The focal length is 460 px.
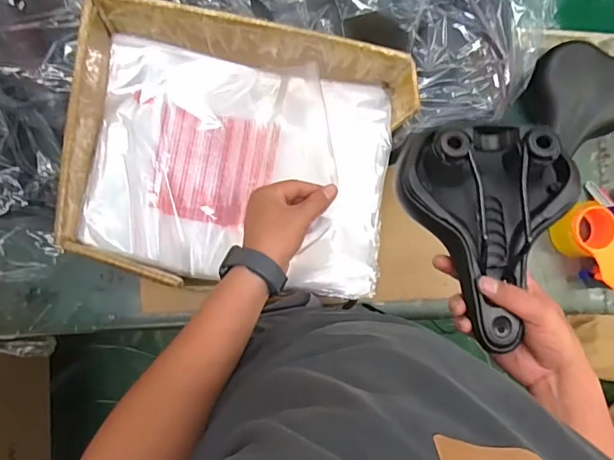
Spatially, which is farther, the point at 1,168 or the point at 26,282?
the point at 26,282

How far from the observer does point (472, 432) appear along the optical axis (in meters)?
0.244

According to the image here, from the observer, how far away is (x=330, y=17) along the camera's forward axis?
0.637 metres

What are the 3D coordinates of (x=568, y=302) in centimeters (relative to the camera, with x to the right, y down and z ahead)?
(49.7, 13.8, 86.6)

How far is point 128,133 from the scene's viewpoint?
616 mm

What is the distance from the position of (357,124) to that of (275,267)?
0.291m

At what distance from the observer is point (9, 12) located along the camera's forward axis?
24.36 inches

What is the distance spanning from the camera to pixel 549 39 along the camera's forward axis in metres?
0.855

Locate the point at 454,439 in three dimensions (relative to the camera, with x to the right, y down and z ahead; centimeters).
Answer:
(7.6, 10.8, 23.4)

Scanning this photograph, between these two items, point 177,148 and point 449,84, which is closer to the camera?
point 177,148

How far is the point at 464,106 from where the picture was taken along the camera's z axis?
0.714 m

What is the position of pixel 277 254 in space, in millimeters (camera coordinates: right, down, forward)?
(-31, 26, 481)

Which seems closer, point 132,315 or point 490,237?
point 490,237

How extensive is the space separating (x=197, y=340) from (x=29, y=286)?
0.409 metres

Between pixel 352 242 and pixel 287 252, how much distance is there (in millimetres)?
183

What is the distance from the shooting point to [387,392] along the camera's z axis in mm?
278

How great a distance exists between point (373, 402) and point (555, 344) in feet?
0.867

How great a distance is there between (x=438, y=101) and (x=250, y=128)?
0.292 m

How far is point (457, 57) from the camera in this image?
714 mm

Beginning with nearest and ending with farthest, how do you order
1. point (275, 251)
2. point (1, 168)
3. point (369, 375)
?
point (369, 375), point (275, 251), point (1, 168)

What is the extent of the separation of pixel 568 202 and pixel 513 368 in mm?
184

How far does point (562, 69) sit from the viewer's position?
776mm

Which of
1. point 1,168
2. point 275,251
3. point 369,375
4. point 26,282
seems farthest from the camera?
point 26,282
